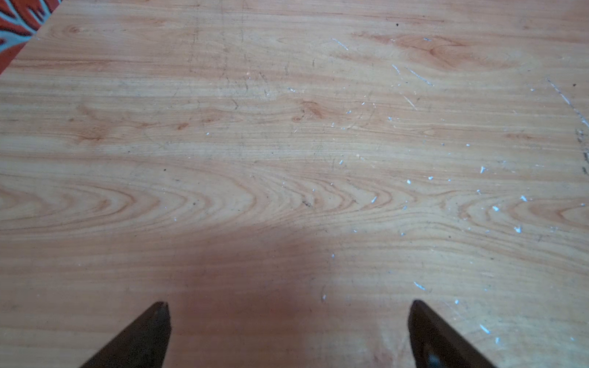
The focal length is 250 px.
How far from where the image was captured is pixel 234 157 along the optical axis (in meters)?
0.194

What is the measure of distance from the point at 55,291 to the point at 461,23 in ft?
1.483

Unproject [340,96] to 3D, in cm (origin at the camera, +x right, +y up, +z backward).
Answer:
(4.4, 7.8, -23.2)

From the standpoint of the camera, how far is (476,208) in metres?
0.188

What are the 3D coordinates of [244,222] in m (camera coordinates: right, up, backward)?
(-0.035, -0.025, -0.171)

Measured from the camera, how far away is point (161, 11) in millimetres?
278

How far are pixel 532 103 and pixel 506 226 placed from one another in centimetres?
14.3

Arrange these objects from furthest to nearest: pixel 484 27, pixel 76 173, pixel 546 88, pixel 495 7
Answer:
pixel 495 7 > pixel 484 27 > pixel 546 88 > pixel 76 173

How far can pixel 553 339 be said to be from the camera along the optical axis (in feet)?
0.500

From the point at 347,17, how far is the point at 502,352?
0.320 metres

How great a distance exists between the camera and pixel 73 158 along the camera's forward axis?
0.184 metres

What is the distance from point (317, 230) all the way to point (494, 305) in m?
0.116

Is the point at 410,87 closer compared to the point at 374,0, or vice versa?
the point at 410,87

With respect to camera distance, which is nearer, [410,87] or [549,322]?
[549,322]

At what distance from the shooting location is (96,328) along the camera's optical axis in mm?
138

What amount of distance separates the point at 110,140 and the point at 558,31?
20.09 inches

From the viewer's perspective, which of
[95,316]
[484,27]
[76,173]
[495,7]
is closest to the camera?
[95,316]

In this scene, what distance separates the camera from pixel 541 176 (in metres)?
0.205

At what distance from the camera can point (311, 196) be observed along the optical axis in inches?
7.23

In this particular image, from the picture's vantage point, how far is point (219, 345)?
0.139m

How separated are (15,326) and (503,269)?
296mm

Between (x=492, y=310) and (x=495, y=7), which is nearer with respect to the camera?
(x=492, y=310)

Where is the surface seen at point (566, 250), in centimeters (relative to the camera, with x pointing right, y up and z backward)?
(18.8, -4.3, -17.7)
